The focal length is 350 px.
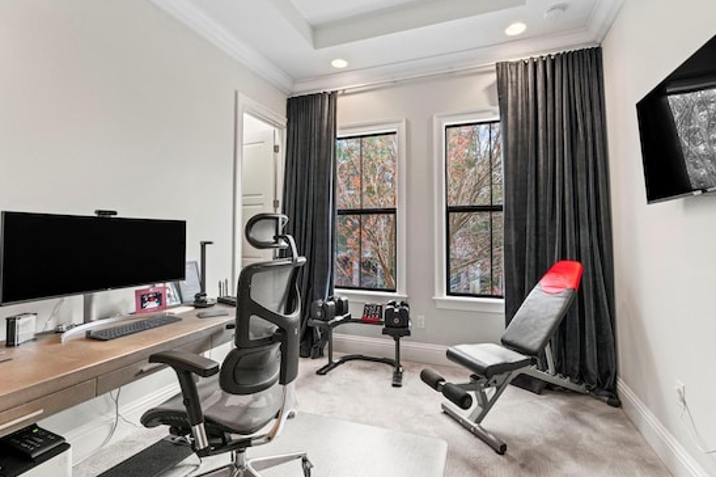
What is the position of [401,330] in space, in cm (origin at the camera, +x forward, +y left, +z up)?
(293, -36, -77)

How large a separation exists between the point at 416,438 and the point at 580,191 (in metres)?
2.13

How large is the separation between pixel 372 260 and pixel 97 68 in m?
2.61

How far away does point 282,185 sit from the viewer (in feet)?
12.3

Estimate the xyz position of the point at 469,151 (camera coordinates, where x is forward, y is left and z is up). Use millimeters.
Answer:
(3314, -1065, 834)

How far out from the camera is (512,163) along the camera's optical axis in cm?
289

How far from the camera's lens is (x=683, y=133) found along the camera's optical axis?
4.82ft

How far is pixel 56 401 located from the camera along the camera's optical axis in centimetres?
119

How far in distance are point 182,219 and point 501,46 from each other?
2.95m

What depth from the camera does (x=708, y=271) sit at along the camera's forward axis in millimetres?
1466

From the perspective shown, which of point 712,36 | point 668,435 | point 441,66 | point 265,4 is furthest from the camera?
point 441,66

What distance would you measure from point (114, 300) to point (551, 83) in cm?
349

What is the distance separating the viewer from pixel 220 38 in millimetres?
2811

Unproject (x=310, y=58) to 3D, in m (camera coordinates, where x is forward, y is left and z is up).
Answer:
(3.23, 0.44, 1.68)

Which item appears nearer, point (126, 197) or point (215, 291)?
point (126, 197)

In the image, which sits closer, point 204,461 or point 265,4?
point 204,461

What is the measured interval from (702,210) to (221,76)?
3.22 meters

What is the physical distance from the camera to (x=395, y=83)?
11.3 ft

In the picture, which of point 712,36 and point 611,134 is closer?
point 712,36

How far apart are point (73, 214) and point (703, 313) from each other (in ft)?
10.2

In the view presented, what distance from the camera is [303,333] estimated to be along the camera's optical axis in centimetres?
350

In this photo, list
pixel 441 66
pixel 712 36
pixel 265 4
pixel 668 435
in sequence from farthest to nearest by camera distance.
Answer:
pixel 441 66 → pixel 265 4 → pixel 668 435 → pixel 712 36

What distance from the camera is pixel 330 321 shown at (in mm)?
3065
